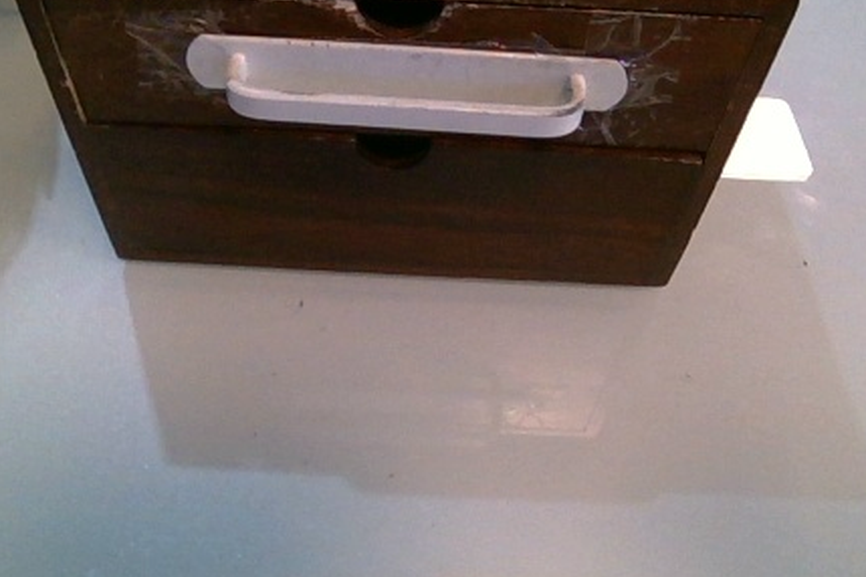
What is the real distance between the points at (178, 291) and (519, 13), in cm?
26.6
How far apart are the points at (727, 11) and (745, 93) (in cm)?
5.1
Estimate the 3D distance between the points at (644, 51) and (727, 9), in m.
0.039
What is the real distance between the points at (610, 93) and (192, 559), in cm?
32.6
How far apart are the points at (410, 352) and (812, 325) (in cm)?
27.1
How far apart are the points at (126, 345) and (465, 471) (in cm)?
21.6
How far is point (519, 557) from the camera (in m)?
0.417
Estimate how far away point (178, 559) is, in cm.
40.9
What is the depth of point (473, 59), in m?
0.379
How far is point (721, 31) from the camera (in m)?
0.362
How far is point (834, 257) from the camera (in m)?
0.552
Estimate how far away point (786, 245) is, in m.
0.562
